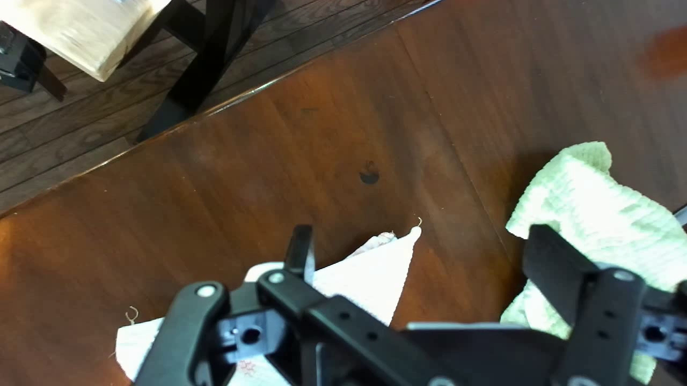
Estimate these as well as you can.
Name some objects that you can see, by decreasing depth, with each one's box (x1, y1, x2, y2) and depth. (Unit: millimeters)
1. black metal stand: [137, 0, 274, 142]; 902 mm
2. light green towel: [501, 142, 687, 383]; 379 mm
3. white cloth: [115, 226, 421, 386]; 346 mm
4. black metal stand: [0, 22, 66, 102]; 316 mm
5. light wooden board: [2, 0, 170, 81]; 284 mm

